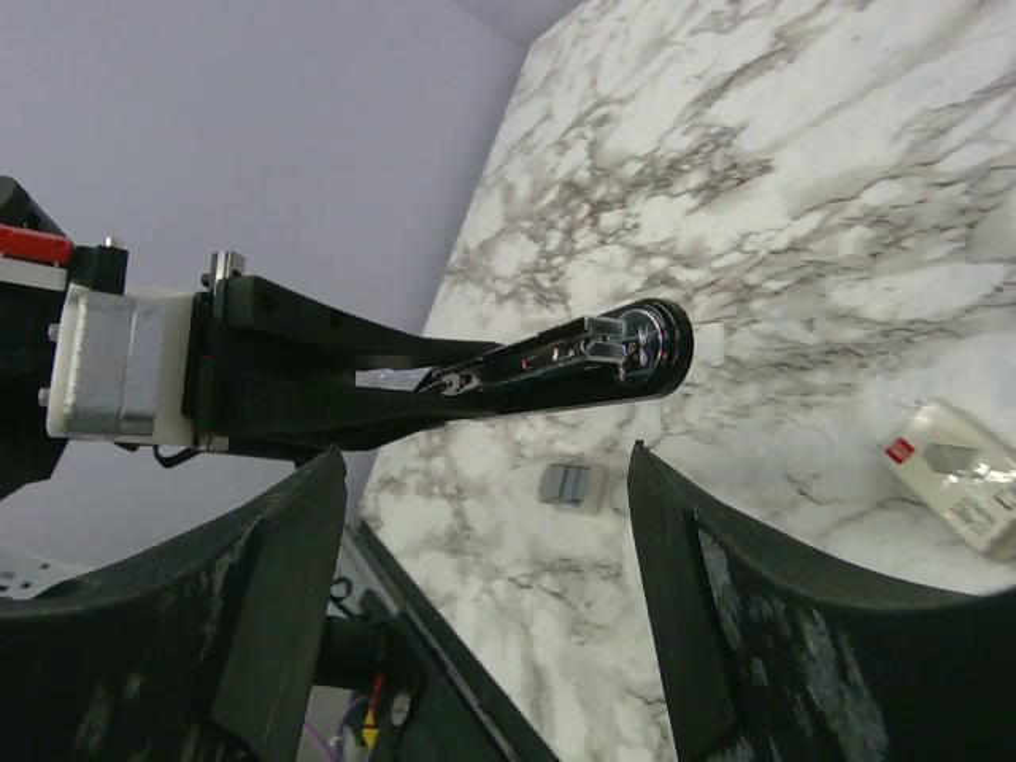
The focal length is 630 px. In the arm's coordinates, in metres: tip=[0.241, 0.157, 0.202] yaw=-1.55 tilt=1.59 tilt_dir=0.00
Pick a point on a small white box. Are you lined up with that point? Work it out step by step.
Small white box: at (943, 456)
Going straight down, the gripper lands at: (917, 625)
Gap right in the picture ≈ 0.041 m
Gap up in the picture ≈ 0.045 m
Picture right, in the arm's axes = (cos(yaw), sin(yaw)) = (cos(-1.55), sin(-1.55)) = (0.021, -1.000)
Picture up, in the arm's axes = (-sin(yaw), cos(yaw)) = (1.000, 0.021)
Move = gap right × picture right + gap up × picture up = 0.041 × (0.021, -1.000) + 0.045 × (1.000, 0.021) = (0.046, -0.040) m
Target = tip + move = (0.241, 0.157) + (0.046, -0.040) = (0.287, 0.117) m
Length of the move = √(0.046² + (-0.040)²) = 0.061 m
Lined up (within 0.02 m)? 0.061 ≥ 0.02, so no
